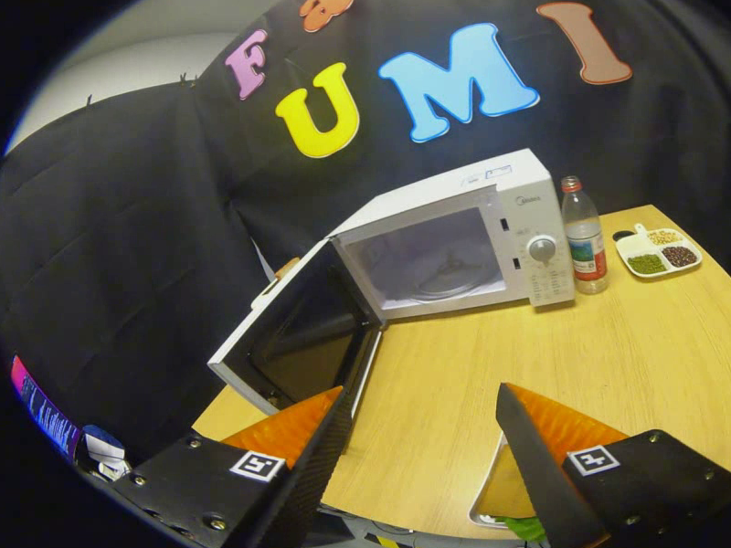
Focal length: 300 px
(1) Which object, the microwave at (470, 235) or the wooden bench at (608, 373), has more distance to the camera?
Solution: microwave
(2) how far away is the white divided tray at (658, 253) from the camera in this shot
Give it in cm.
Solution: 34.3
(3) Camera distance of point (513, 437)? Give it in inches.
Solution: 3.9
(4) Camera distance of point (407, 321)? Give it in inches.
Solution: 23.0
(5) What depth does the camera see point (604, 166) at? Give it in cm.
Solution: 49.6
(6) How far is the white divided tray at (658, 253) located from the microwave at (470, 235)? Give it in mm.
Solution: 374
